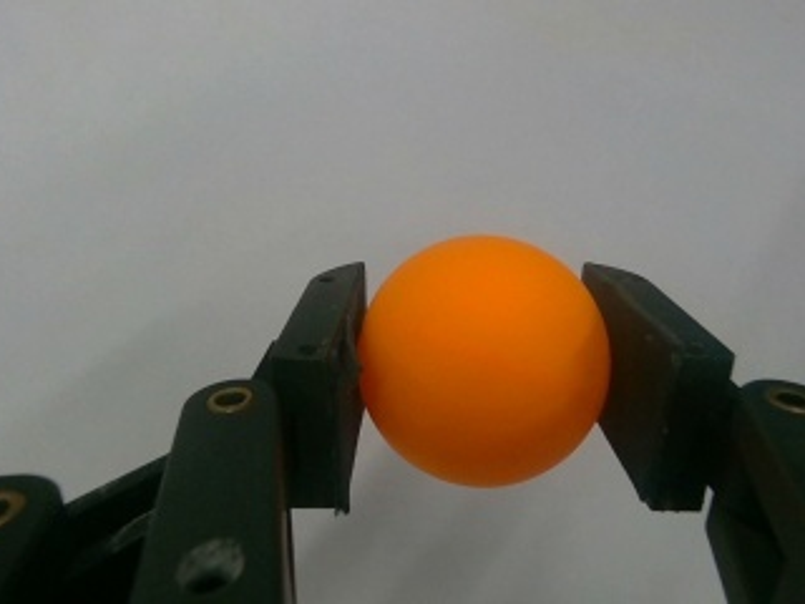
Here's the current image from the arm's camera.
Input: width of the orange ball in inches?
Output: about 1.6 inches
